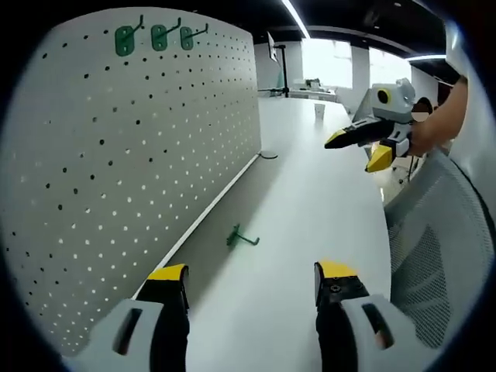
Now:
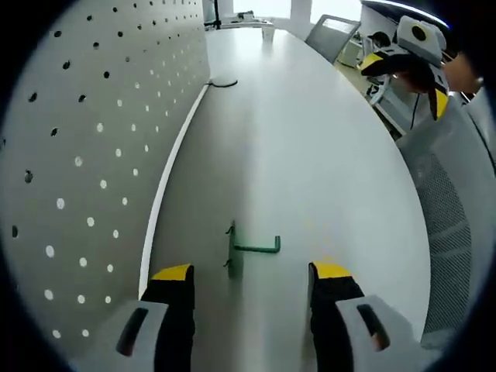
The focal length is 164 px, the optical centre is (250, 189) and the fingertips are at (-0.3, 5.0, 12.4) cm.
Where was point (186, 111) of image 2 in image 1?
[232, 174]
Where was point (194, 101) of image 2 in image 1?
[243, 167]
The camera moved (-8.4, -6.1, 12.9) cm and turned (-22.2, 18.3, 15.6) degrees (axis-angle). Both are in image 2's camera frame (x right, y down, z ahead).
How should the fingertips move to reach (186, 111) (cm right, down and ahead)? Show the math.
Same point in image 1: (232, 174)
Lens distortion: too large to triangulate
Estimated depth: about 19.6 cm
Right of the camera: about -8.8 cm
Down from the camera: about -10.6 cm
From the fingertips = (right, down, depth) - fingertips = (-8.8, -10.6, 19.6) - (-0.3, 5.0, 12.4) = (-8.5, -15.6, 7.2) cm
Between the fingers? no
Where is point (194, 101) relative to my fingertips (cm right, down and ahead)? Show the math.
Same point in image 1: (243, 167)
Lens distortion: too large to triangulate
Estimated depth: about 21.9 cm
Right of the camera: about -8.6 cm
Down from the camera: about -13.7 cm
From the fingertips = (right, down, depth) - fingertips = (-8.6, -13.7, 21.9) - (-0.3, 5.0, 12.4) = (-8.3, -18.7, 9.5) cm
Between the fingers? no
